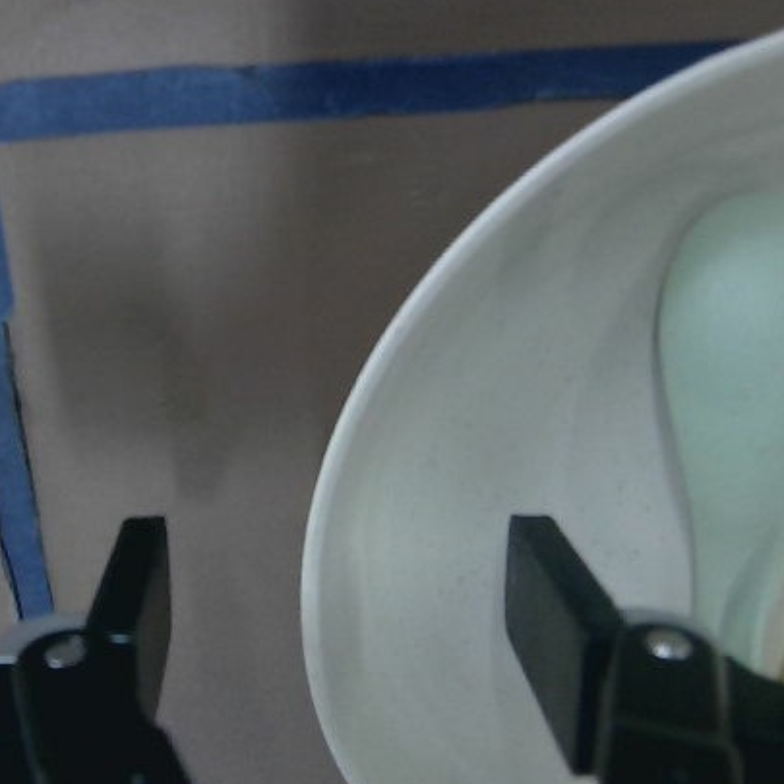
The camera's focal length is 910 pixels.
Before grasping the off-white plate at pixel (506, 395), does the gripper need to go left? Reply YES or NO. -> NO
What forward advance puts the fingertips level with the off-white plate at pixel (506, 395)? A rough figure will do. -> 2cm
